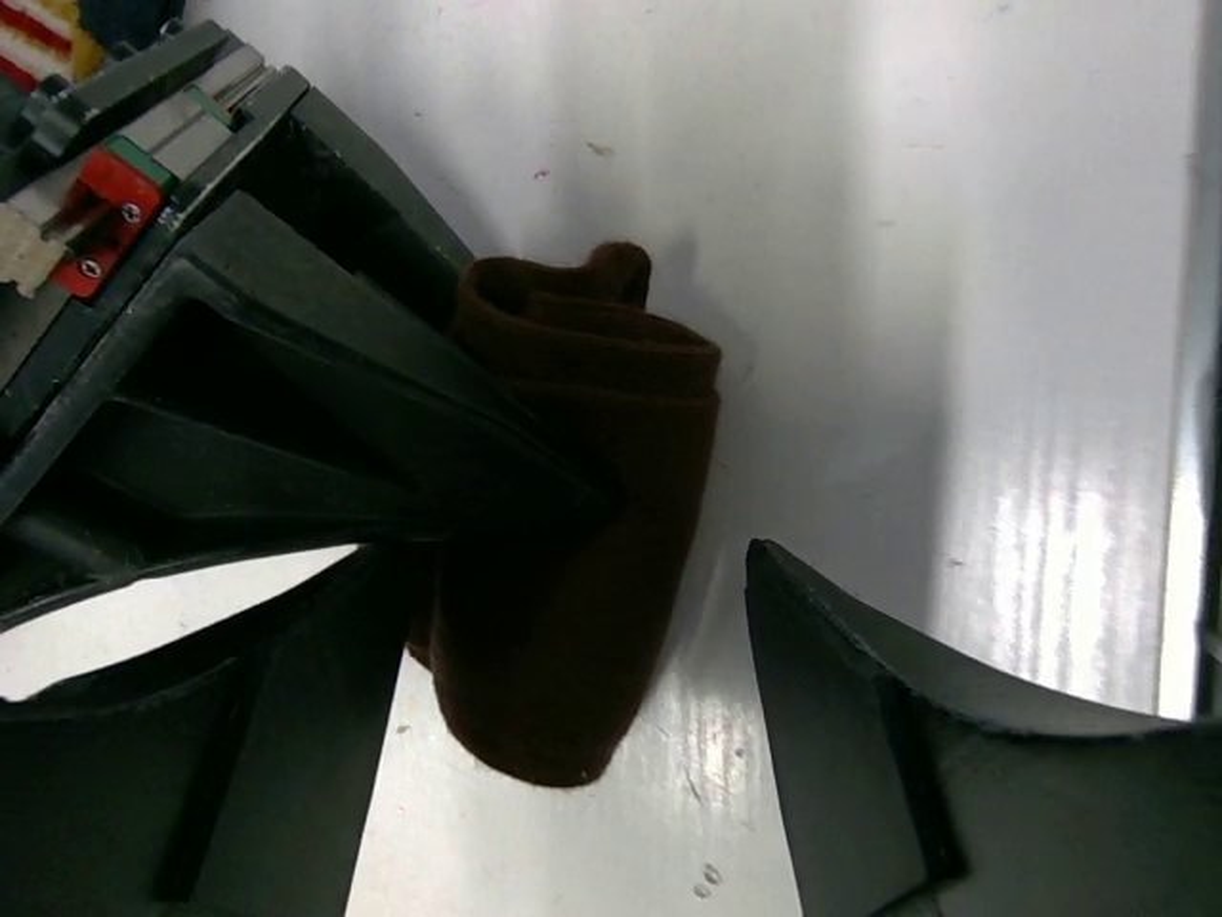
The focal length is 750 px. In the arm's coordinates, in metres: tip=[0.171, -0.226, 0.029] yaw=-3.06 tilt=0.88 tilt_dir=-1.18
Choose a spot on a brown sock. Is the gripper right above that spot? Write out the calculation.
Brown sock: pixel (541, 640)
Spot straight below the gripper: (578, 552)
Offset right in the picture ~ -0.001 m
Offset up in the picture ~ -0.014 m
Picture right, in the arm's axes = (cos(yaw), sin(yaw)) = (cos(-3.06), sin(-3.06)) = (-0.997, -0.082)
Picture up, in the arm's axes = (-sin(yaw), cos(yaw)) = (0.082, -0.997)
Move = offset right * picture right + offset up * picture up = -0.001 * (-0.997, -0.082) + (-0.014) * (0.082, -0.997) = (0.000, 0.014) m
Goal = tip + move = (0.171, -0.226) + (0.000, 0.014) = (0.171, -0.212) m
Length of the move = sqrt(0.000**2 + 0.014**2) = 0.014 m
Lined up (within 0.02 m)? 0.014 < 0.02, so yes
